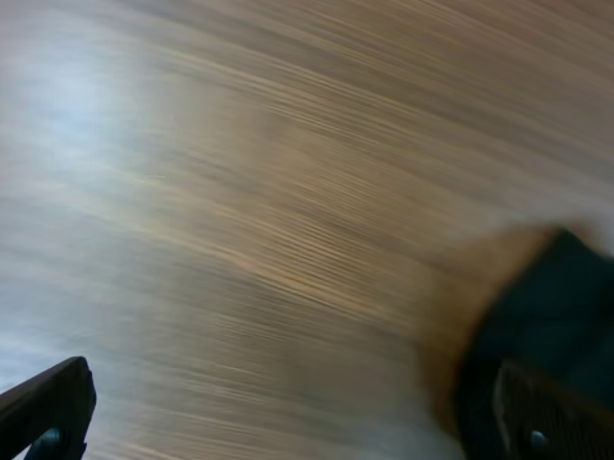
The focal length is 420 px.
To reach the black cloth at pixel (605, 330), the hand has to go right.
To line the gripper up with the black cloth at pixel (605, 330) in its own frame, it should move 21.3 centimetres right and 11.4 centimetres down.
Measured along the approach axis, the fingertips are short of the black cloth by 15.5 centimetres.
